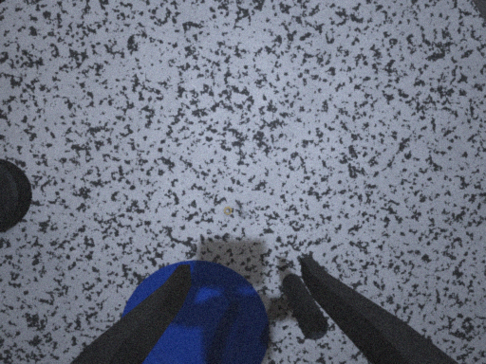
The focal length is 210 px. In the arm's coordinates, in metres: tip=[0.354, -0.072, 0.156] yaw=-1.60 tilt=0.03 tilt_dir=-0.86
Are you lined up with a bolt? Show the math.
Bolt: at (242, 209)
Where the gripper would land: (241, 230)
Error right in the picture ~ 0.002 m
Error up in the picture ~ 0.028 m
Picture right, in the arm's axes = (cos(yaw), sin(yaw)) = (cos(-1.60), sin(-1.60)) = (-0.029, -1.000)
Picture up, in the arm's axes = (-sin(yaw), cos(yaw)) = (1.000, -0.029)
Move = error right * picture right + error up * picture up = 0.002 * (-0.029, -1.000) + 0.028 * (1.000, -0.029) = (0.028, -0.003) m
Goal = tip + move = (0.354, -0.072) + (0.028, -0.003) = (0.382, -0.075) m
Length of the move = sqrt(0.028**2 + (-0.003)**2) = 0.028 m
Lined up (within 0.02 m)? 0.028 >= 0.02, so no
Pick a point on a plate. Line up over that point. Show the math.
Plate: at (209, 318)
Where the gripper would land: (241, 230)
Error right in the picture ~ -0.048 m
Error up in the picture ~ -0.110 m
Picture right, in the arm's axes = (cos(yaw), sin(yaw)) = (cos(-1.60), sin(-1.60)) = (-0.029, -1.000)
Picture up, in the arm's axes = (-sin(yaw), cos(yaw)) = (1.000, -0.029)
Move = error right * picture right + error up * picture up = -0.048 * (-0.029, -1.000) + (-0.110) * (1.000, -0.029) = (-0.109, 0.051) m
Goal = tip + move = (0.354, -0.072) + (-0.109, 0.051) = (0.245, -0.021) m
Length of the move = sqrt((-0.109)**2 + 0.051**2) = 0.120 m
Lined up before the move (within 0.02 m)? 0.120 >= 0.02, so no
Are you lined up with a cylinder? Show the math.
Cylinder: at (305, 308)
Where the gripper would land: (241, 230)
Error right in the picture ~ 0.058 m
Error up in the picture ~ -0.062 m
Picture right, in the arm's axes = (cos(yaw), sin(yaw)) = (cos(-1.60), sin(-1.60)) = (-0.029, -1.000)
Picture up, in the arm's axes = (-sin(yaw), cos(yaw)) = (1.000, -0.029)
Move = error right * picture right + error up * picture up = 0.058 * (-0.029, -1.000) + (-0.062) * (1.000, -0.029) = (-0.064, -0.056) m
Goal = tip + move = (0.354, -0.072) + (-0.064, -0.056) = (0.290, -0.128) m
Length of the move = sqrt((-0.064)**2 + (-0.056)**2) = 0.085 m
Lined up (within 0.02 m)? 0.085 >= 0.02, so no
